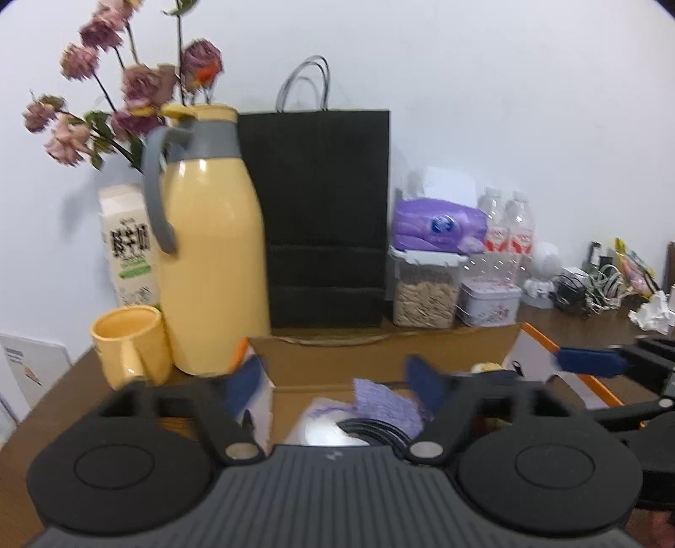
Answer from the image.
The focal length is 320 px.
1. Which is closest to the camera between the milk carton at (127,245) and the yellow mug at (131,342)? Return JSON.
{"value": "yellow mug"}
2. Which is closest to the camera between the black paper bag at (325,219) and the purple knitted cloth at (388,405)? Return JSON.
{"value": "purple knitted cloth"}
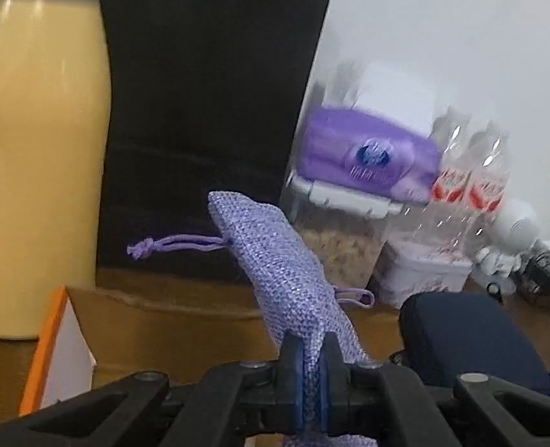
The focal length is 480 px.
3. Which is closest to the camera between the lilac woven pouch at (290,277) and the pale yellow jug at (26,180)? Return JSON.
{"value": "lilac woven pouch"}
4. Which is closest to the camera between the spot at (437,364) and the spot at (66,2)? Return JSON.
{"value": "spot at (437,364)"}
